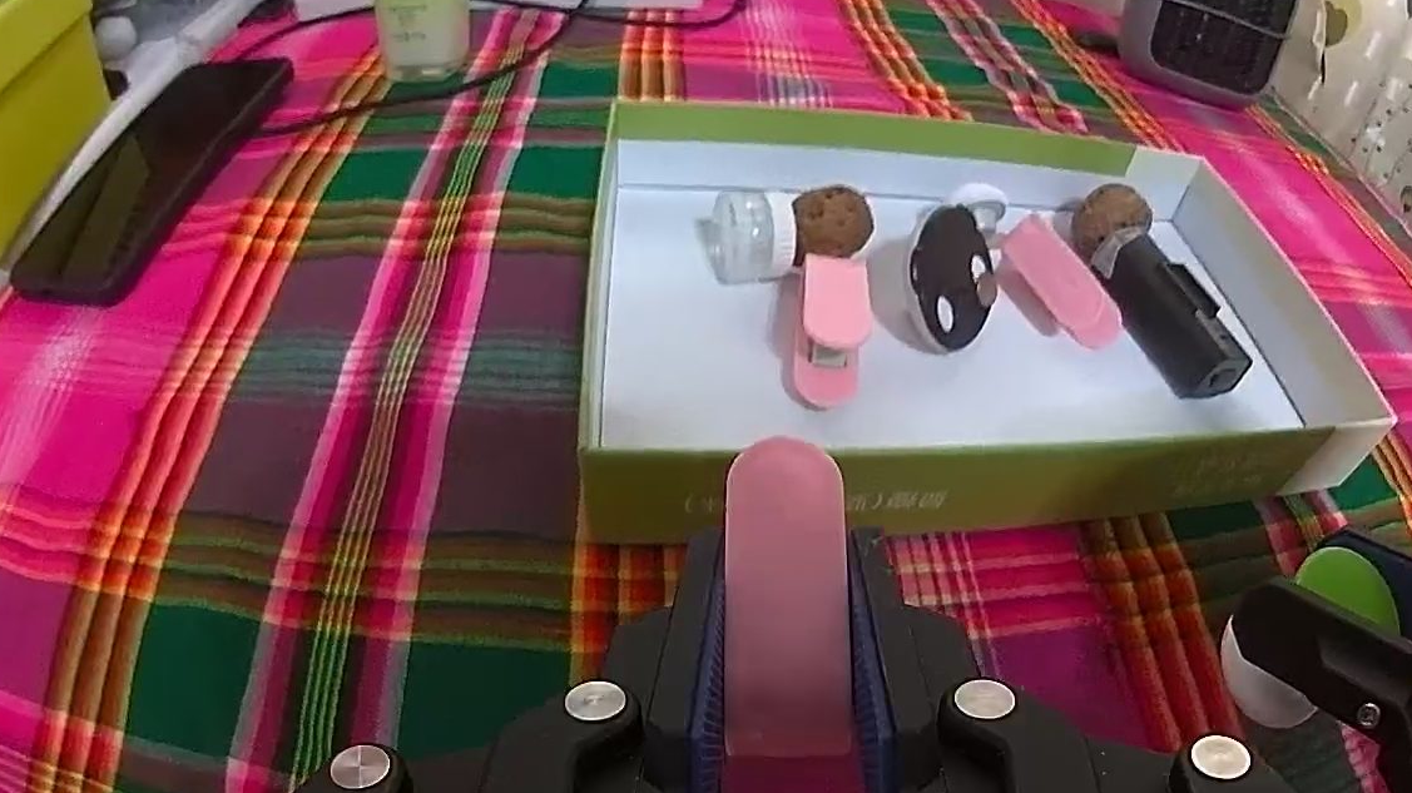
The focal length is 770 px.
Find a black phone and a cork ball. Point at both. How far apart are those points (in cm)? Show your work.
Black phone: pixel (127, 206), depth: about 21.8 cm
Cork ball: pixel (836, 223), depth: about 23.4 cm
Difference across the image: about 27.5 cm
Depth difference = 23.4 - 21.8 = 1.6 cm
Total distance = sqrt(difference across the image^2 + depth difference^2) = sqrt(27.5^2 + 1.6^2) = 27.5 cm
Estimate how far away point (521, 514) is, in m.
0.174
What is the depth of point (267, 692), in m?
0.131
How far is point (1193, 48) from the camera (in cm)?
40.8
